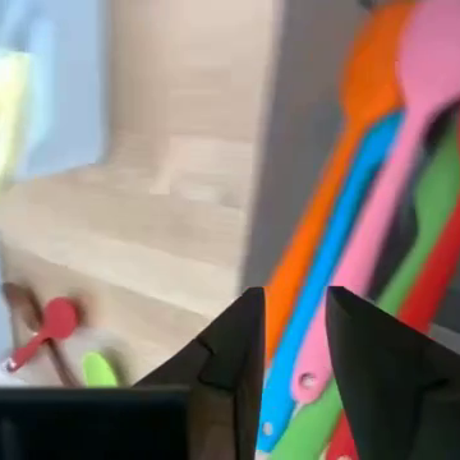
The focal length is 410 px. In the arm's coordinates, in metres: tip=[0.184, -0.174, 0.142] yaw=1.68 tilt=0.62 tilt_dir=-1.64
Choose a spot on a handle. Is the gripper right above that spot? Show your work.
Handle: at (352, 276)
Going straight down, the gripper lands at: (399, 231)
Gap right in the picture ~ -0.015 m
Gap up in the picture ~ -0.020 m
Picture right, in the arm's axes = (cos(yaw), sin(yaw)) = (cos(1.68), sin(1.68)) = (-0.109, 0.994)
Picture up, in the arm's axes = (-sin(yaw), cos(yaw)) = (-0.994, -0.109)
Move = gap right * picture right + gap up * picture up = -0.015 * (-0.109, 0.994) + (-0.020) * (-0.994, -0.109) = (0.022, -0.013) m
Goal = tip + move = (0.184, -0.174) + (0.022, -0.013) = (0.206, -0.187) m
Length of the move = sqrt(0.022**2 + (-0.013)**2) = 0.026 m
Lined up (within 0.02 m)? 0.026 >= 0.02, so no
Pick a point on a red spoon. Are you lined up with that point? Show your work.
Red spoon: at (60, 323)
Going straight down, the gripper lands at: (399, 231)
Gap right in the picture ~ -0.348 m
Gap up in the picture ~ -0.160 m
Picture right, in the arm's axes = (cos(yaw), sin(yaw)) = (cos(1.68), sin(1.68)) = (-0.109, 0.994)
Picture up, in the arm's axes = (-sin(yaw), cos(yaw)) = (-0.994, -0.109)
Move = gap right * picture right + gap up * picture up = -0.348 * (-0.109, 0.994) + (-0.160) * (-0.994, -0.109) = (0.197, -0.328) m
Goal = tip + move = (0.184, -0.174) + (0.197, -0.328) = (0.381, -0.502) m
Length of the move = sqrt(0.197**2 + (-0.328)**2) = 0.383 m
Lined up (within 0.02 m)? 0.383 >= 0.02, so no
